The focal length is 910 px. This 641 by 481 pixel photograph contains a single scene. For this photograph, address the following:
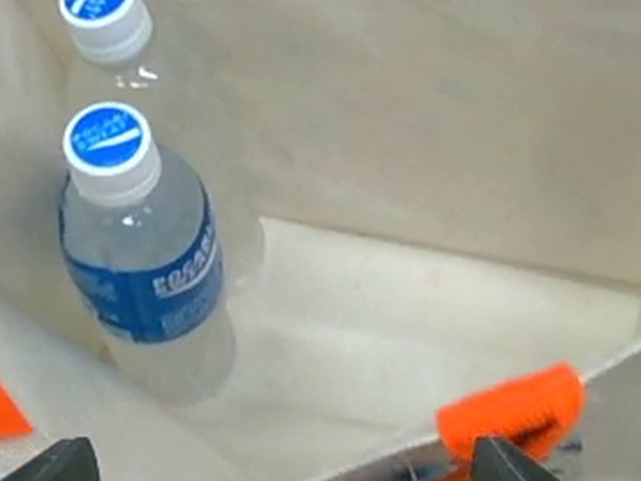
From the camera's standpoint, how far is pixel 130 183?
32.4 cm

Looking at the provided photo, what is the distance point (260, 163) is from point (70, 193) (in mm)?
168

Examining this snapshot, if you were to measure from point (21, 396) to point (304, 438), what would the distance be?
0.639ft

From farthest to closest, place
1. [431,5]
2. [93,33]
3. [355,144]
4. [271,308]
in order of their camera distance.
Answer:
[271,308], [355,144], [431,5], [93,33]

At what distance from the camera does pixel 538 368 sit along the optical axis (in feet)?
1.556

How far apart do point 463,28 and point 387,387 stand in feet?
0.624

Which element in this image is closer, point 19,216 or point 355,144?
point 19,216

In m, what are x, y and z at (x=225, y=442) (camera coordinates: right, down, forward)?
(-0.050, 0.106, 0.469)

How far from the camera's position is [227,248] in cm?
47.7

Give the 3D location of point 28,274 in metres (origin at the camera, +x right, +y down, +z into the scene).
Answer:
(-0.120, 0.014, 0.374)

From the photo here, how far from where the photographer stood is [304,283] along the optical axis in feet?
1.677

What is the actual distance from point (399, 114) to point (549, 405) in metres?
0.227

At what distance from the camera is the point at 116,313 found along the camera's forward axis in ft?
1.228

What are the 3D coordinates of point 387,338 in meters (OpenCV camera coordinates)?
(0.036, 0.054, 0.490)

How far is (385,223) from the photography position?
50.7 cm

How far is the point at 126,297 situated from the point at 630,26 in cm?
21.5

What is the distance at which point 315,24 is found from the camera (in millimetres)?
402

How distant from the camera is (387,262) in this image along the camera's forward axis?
512 millimetres

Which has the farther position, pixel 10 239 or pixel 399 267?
pixel 399 267

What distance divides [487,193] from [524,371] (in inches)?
3.77

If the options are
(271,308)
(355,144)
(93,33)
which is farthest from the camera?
(271,308)

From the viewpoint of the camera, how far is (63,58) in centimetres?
37.4
